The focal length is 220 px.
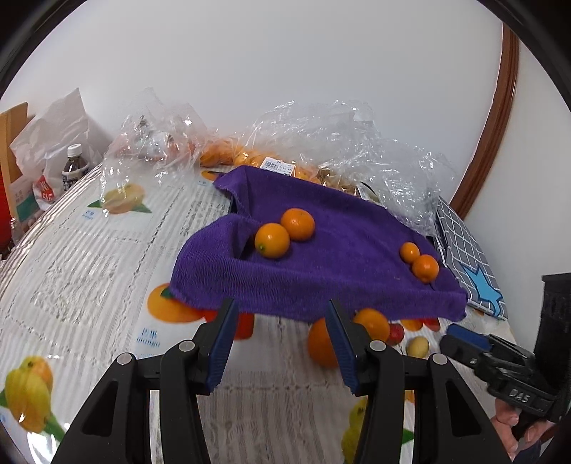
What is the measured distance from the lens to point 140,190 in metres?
0.23

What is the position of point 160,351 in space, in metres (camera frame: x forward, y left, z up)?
(0.117, 0.081, -0.069)

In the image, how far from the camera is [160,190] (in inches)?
10.08

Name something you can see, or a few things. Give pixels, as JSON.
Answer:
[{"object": "fruit-print lace cover", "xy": [89, 257]}, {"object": "bottle", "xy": [73, 168]}, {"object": "purple towel", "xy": [332, 271]}]

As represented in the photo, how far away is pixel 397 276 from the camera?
0.27m

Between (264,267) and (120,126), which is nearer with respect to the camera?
(264,267)

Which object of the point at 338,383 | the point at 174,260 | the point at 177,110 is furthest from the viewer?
the point at 177,110

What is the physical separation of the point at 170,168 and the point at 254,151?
0.17 m

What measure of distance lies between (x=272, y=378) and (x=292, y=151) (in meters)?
0.39

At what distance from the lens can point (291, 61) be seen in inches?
13.26

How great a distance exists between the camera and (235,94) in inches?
14.64

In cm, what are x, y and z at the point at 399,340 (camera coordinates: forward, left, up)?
(17.4, -11.1, -8.8)

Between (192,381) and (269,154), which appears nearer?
(192,381)

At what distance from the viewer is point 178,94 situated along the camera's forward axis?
1.144 ft

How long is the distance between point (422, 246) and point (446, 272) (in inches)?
2.77

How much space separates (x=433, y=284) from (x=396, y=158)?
0.25 meters

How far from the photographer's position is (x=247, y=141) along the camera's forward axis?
0.38 metres

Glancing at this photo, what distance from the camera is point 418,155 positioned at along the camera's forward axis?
31.1 centimetres
